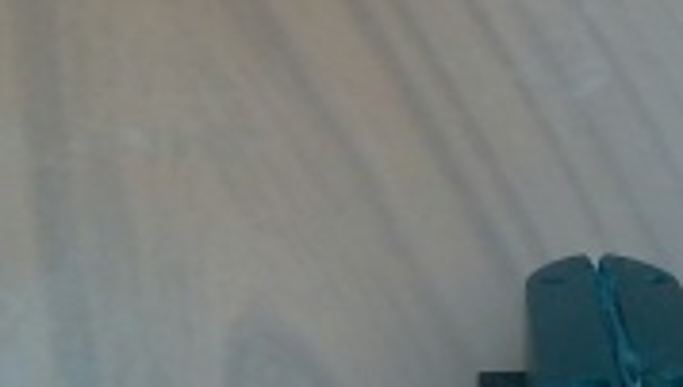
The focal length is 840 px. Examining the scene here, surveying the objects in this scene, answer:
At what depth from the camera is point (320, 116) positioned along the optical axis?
0.437ft

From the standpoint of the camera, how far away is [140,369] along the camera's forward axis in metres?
0.12

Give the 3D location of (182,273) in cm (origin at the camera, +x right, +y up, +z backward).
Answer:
(-2.2, -1.2, -12.4)

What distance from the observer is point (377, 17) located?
0.14 m

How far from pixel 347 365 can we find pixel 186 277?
1.05 inches

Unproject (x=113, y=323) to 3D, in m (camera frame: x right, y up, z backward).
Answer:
(-0.030, -0.018, -0.122)

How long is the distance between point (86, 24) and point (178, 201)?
1.43 inches

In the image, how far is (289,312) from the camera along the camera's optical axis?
11.9 cm

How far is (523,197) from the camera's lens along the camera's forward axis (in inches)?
4.80

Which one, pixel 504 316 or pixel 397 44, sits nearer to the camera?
pixel 504 316

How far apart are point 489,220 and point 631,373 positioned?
0.160ft

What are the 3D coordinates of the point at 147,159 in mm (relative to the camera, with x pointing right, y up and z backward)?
(-28, 5, -134)

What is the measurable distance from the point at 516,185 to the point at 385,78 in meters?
0.03

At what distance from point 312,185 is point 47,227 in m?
0.04

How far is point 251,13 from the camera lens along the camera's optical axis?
0.14 metres

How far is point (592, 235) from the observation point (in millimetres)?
118

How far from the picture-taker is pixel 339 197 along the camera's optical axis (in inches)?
4.97

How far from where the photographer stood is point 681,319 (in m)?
0.08

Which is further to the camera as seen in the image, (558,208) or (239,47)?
(239,47)

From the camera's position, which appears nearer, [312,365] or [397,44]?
[312,365]

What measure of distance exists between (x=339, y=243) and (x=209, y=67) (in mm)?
37
